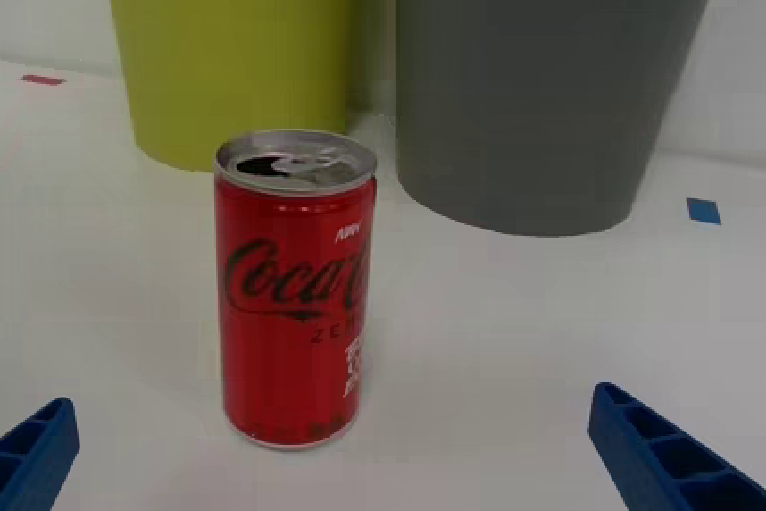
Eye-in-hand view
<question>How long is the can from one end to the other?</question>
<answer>11.1 centimeters</answer>
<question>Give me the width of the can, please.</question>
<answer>4.9 centimeters</answer>
